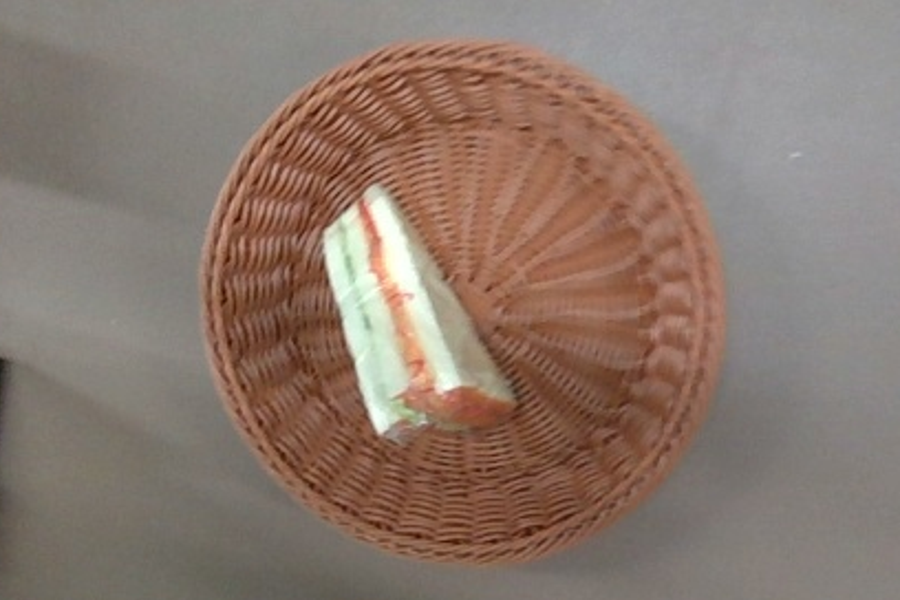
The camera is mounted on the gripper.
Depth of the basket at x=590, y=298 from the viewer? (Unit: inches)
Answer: 20.0 in
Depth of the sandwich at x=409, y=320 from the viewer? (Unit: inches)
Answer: 17.0 in
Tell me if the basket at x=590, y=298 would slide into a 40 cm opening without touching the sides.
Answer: yes
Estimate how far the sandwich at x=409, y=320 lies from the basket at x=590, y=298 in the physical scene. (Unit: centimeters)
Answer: 12.3 cm
